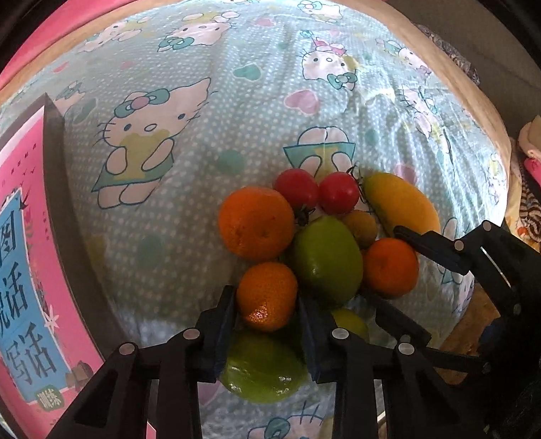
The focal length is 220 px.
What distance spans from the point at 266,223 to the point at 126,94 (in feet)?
0.59

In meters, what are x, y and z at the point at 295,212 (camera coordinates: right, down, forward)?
(0.015, -0.005, 0.135)

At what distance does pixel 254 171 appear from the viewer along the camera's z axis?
0.484ft

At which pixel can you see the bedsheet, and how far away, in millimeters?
(237, 100), 161 millimeters

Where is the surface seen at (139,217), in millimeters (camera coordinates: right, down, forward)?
(-80, -3, 118)

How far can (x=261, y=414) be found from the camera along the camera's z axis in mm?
99

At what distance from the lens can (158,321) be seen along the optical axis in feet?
0.34

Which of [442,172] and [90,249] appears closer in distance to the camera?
[90,249]

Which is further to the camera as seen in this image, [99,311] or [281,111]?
[281,111]

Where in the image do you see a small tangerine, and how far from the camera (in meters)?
[266, 295], 0.101 meters

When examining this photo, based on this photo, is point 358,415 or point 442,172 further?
point 442,172

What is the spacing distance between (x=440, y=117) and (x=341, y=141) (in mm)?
234

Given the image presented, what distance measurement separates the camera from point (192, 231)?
0.405 feet

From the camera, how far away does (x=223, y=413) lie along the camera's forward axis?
95mm

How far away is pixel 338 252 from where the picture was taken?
0.12m

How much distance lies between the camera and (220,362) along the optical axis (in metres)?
0.07

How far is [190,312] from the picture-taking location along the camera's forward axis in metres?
0.11

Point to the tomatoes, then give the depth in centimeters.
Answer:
(297, 188), 13.5 centimeters

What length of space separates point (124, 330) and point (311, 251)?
0.12 meters

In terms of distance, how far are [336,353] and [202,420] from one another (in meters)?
0.11
